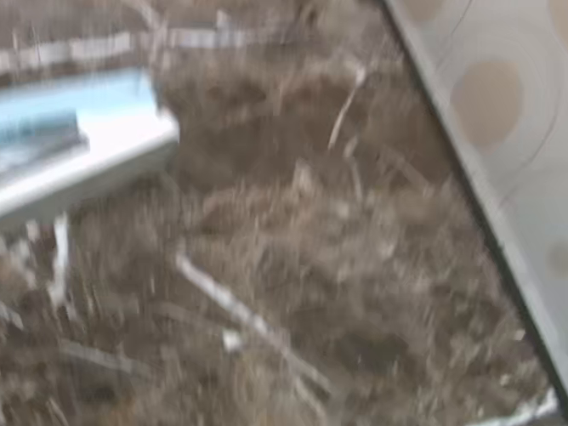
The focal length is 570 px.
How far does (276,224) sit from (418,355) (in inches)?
3.36

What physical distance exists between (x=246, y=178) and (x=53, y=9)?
0.14 metres

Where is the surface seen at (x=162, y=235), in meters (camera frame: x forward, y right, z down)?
(0.258, -0.056, 0.010)

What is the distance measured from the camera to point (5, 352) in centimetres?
19.9

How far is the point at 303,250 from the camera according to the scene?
0.960ft

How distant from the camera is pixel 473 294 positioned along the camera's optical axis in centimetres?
32.9

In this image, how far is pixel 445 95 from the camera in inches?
18.77

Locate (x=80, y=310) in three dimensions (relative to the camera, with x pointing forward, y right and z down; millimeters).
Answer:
(222, -83, 38)

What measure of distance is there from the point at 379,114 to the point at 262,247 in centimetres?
12.7

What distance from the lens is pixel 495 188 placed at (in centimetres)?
44.2

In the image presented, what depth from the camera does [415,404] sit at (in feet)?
0.91

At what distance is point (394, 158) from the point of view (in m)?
0.35

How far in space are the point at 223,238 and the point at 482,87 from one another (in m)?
0.25

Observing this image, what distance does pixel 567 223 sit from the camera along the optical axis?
1.322 feet

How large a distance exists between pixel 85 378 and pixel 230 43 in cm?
20.8

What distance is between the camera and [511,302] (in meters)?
0.35

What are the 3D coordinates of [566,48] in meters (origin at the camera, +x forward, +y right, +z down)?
(0.407, 0.155, -0.089)

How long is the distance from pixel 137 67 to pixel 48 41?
4.9cm
